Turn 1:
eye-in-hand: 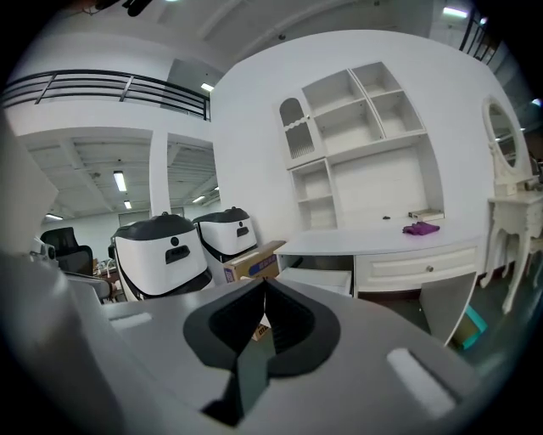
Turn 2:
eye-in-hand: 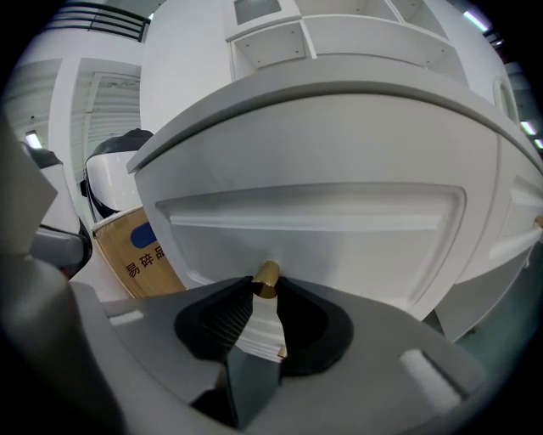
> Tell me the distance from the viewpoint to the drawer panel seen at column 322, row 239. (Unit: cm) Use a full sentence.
The z-distance from the camera to the drawer panel seen at column 322, row 239 is 7.2 cm.
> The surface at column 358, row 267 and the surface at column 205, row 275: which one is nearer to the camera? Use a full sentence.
Checking the surface at column 358, row 267 against the surface at column 205, row 275, the one with less depth is the surface at column 358, row 267.
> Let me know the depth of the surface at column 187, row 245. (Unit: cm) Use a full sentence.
The distance from the camera to the surface at column 187, row 245 is 12.9 cm.
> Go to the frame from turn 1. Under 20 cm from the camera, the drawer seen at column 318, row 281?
Nope.
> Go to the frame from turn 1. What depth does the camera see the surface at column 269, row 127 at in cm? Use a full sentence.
Seen from the camera, the surface at column 269, row 127 lies at a depth of 121.4 cm.
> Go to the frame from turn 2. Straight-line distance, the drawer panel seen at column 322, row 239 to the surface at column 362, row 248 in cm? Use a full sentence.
Taking depth into account, the drawer panel seen at column 322, row 239 and the surface at column 362, row 248 are 2.7 cm apart.
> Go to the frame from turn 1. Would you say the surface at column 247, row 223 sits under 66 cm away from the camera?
Nope.
